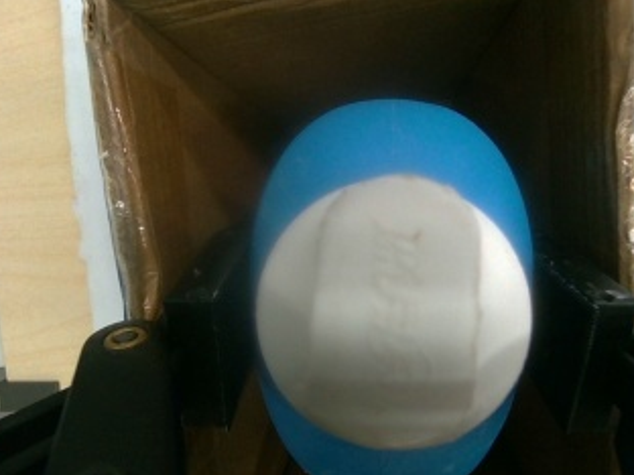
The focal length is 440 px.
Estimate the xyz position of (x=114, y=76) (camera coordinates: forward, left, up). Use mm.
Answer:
(88, 40, 32)

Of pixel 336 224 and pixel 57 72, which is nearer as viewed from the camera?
pixel 336 224

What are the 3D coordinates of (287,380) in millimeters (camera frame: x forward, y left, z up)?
(71, 5, -23)

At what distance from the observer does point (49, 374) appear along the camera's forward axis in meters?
0.288

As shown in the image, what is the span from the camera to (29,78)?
0.912 feet

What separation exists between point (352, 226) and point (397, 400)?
0.028m

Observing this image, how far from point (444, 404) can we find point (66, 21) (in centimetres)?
30.6

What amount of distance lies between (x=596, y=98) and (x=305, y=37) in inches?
2.37

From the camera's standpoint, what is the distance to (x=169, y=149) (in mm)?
108

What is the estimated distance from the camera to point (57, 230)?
11.01 inches

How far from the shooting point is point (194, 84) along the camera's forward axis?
0.325 feet

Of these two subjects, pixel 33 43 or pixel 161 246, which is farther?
pixel 33 43

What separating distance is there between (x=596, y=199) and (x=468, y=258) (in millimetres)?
26

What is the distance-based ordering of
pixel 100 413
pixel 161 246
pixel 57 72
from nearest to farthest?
pixel 100 413, pixel 161 246, pixel 57 72

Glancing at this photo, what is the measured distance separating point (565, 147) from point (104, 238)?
255 millimetres

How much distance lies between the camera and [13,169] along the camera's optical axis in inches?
11.18

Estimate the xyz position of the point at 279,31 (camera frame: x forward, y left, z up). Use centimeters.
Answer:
(9.2, 0.8, 4.3)

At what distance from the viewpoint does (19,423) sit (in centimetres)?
6.8

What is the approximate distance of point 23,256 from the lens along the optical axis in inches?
11.27

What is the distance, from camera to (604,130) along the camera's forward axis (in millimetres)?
80

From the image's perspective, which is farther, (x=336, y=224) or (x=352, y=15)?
(x=352, y=15)

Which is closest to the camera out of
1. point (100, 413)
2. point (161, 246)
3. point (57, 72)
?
point (100, 413)

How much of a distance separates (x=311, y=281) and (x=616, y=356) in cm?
5.1
